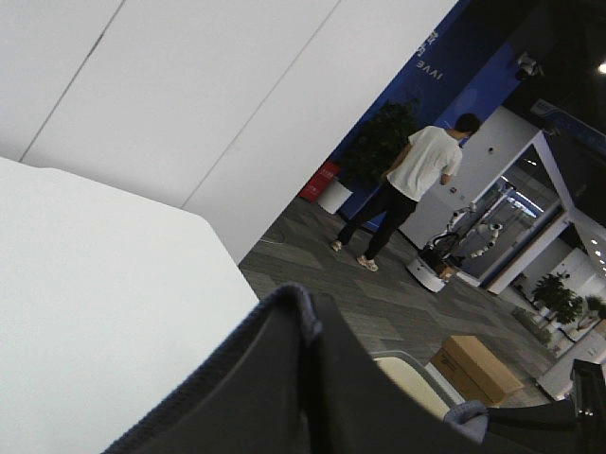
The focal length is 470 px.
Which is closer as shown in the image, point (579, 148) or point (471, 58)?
point (471, 58)

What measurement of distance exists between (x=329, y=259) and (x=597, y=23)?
3813mm

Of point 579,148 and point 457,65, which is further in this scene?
point 579,148

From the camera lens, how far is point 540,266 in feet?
21.92

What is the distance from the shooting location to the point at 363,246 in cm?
535.1

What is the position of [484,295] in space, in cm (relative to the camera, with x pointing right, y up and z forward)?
(275.3, -134.3, 706.8)

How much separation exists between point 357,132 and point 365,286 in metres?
2.06

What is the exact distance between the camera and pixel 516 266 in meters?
6.74

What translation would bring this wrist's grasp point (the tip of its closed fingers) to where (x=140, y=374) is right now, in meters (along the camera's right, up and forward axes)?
(-0.215, -0.193, 0.511)

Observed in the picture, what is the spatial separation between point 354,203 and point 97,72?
501.7 centimetres

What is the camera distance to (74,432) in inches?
19.75

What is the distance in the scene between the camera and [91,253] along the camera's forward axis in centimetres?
77.5

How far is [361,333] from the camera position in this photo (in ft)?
10.79

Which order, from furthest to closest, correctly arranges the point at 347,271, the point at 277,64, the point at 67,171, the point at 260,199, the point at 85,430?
the point at 347,271 → the point at 260,199 → the point at 277,64 → the point at 67,171 → the point at 85,430

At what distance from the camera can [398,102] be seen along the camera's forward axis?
220.92 inches

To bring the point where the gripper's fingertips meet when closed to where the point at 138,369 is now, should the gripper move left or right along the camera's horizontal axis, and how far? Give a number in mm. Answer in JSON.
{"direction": "left", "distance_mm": 220}

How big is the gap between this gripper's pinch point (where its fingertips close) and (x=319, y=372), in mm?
36

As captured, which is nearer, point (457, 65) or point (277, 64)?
point (277, 64)

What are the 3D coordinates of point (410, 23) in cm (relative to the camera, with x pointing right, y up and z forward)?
(29.2, 49.0, 125.6)

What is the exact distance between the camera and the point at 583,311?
614.0 cm

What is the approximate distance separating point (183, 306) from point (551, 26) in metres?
6.34

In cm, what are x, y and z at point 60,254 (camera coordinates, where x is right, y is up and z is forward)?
(-36.8, -7.4, 72.0)

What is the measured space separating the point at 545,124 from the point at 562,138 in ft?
1.10

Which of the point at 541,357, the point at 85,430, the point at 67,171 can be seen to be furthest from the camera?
the point at 541,357

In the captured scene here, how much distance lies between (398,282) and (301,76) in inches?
165.76

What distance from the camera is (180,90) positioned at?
0.98m

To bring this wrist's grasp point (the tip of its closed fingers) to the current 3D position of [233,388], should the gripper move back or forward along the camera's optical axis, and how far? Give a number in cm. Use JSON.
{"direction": "back", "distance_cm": 4.5}
